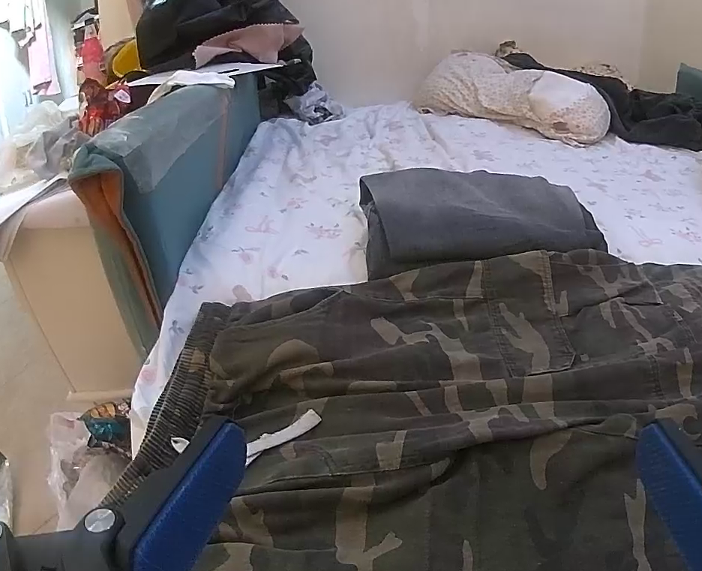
> What distance is the point at (284,495) from the camera at (inches)?
11.4
> What distance is the point at (190,234) from the camera at (inches)?
22.7
> From the camera, how far is the point at (622,213) (inches)?
27.2
> Say the depth of the point at (280,214). Answer in inches.
27.1
> Please compute the straight-line distance between the point at (284,495) and the point at (190,234). Answer in inches.
15.3
> Ranking the point at (541,533) and the point at (552,417) by distance from the camera, which comes out farther?
point at (552,417)
> Tell me how far into the scene the point at (613,372) sits, measured from the camera. Answer in inches.
14.7
> For the log: distance between the point at (552,417) and the point at (613,372) (inches)?
4.0
